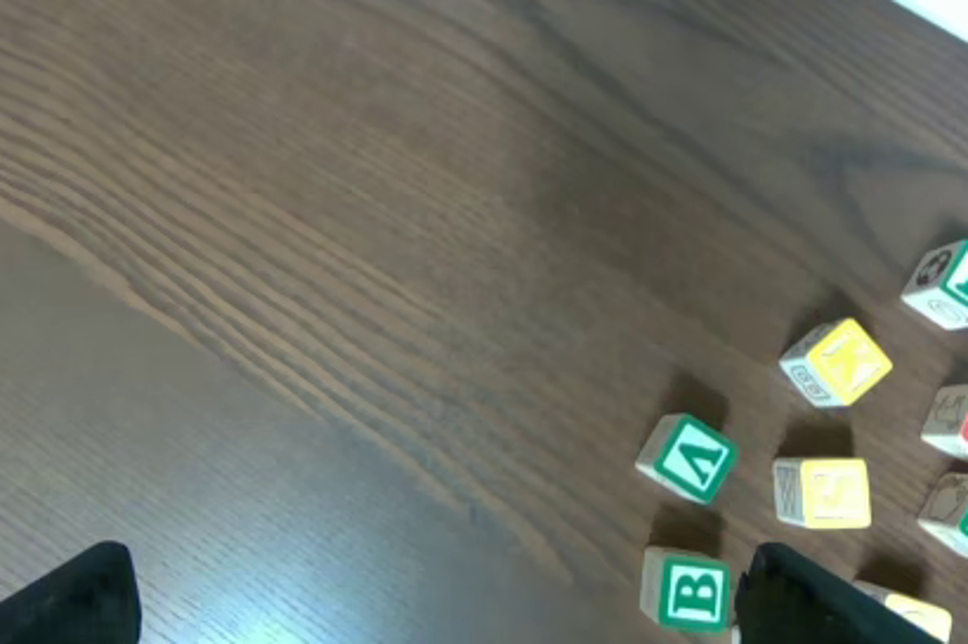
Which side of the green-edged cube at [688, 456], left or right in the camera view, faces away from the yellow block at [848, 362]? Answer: left
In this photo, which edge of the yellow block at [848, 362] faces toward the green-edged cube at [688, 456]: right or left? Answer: left
